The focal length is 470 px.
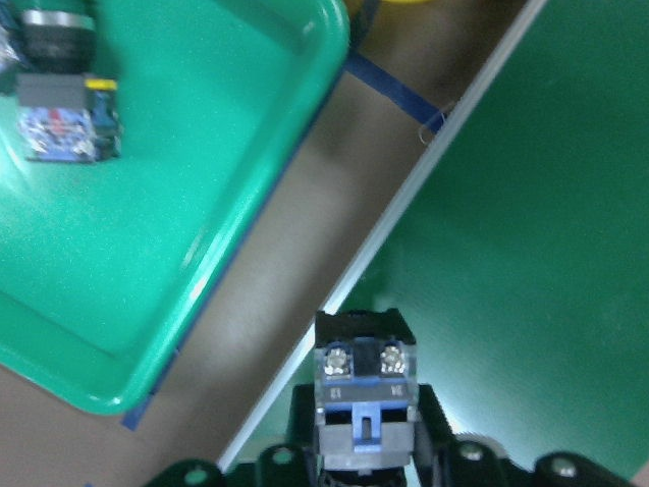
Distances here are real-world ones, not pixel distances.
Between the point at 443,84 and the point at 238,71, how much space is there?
102 millimetres

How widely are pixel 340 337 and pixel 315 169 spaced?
0.440 feet

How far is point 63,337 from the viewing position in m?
0.27

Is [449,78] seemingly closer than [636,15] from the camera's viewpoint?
No

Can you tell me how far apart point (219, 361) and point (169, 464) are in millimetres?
80

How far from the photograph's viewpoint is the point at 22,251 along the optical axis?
0.27 meters

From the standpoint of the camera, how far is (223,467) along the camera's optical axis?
219mm

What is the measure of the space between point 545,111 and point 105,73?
0.683ft

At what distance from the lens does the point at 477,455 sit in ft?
0.36

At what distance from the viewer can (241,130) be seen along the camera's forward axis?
24.4 centimetres

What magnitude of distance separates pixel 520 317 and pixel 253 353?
151 millimetres

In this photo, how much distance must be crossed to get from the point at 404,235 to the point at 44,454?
27.5cm

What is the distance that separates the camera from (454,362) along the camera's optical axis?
19.9 cm

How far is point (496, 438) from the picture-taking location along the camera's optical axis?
0.677 feet

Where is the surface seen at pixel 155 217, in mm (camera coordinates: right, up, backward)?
(-91, 14, -257)

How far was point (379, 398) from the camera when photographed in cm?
12.8

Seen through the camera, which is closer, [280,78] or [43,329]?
[280,78]

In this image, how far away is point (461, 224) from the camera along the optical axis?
7.25 inches

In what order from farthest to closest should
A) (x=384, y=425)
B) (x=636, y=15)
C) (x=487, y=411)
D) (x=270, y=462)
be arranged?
(x=487, y=411) > (x=636, y=15) > (x=384, y=425) > (x=270, y=462)

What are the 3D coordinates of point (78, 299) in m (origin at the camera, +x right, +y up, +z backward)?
(-0.140, -0.032, -0.270)

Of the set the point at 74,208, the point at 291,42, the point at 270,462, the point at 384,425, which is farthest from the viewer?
the point at 74,208

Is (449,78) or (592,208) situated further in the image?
(449,78)

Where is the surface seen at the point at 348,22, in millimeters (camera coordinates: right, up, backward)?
(12, 108, -231)
